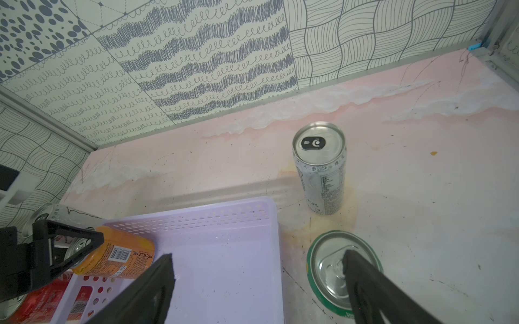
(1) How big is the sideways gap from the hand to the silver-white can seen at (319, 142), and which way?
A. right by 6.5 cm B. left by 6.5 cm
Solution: A.
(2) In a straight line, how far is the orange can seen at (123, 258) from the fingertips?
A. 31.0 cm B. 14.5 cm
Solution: A.
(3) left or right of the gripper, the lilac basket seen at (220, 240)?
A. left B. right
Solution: A.
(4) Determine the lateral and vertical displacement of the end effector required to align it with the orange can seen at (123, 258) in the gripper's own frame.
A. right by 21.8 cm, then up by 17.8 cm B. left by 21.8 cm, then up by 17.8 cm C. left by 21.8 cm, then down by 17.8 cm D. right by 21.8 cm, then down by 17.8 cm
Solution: C.
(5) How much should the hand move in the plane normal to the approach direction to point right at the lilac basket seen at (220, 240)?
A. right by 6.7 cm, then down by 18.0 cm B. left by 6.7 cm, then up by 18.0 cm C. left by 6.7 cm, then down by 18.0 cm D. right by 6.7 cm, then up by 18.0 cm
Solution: C.
